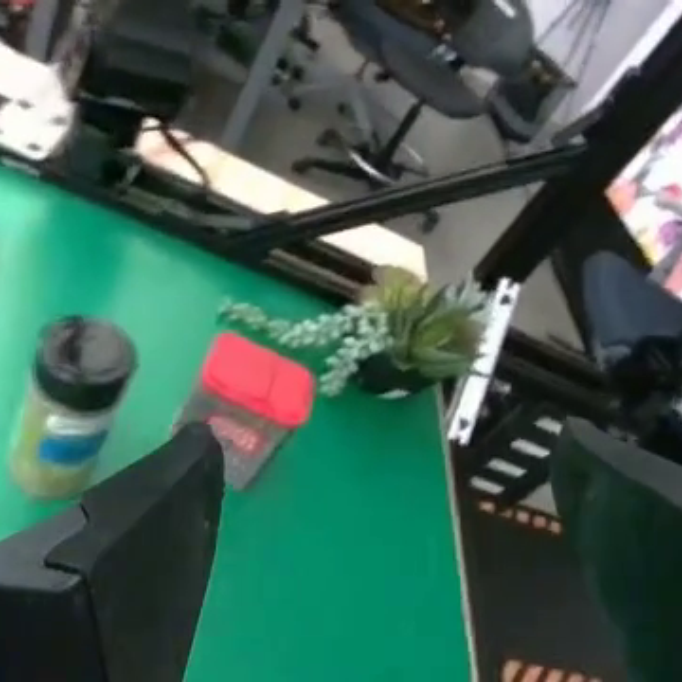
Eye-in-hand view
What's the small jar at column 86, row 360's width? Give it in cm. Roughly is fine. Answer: around 4 centimeters
